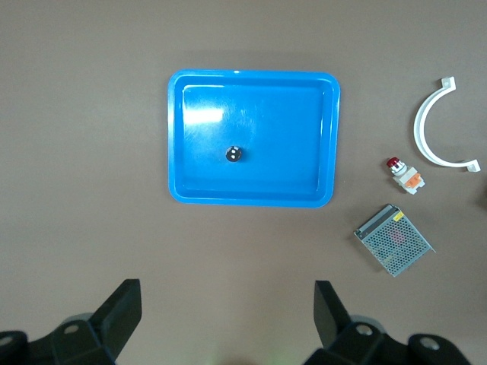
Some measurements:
(1) Would a 20 centimeters advance of the TCP along its approach vector fall short of the blue tray at (251, 200)? (Y/N)
Solution: Y
(2) Measure the sideways offset of the blue tray at (251, 200) from the jaws. Use centimeters. No need to be exact.
Solution: 2 right
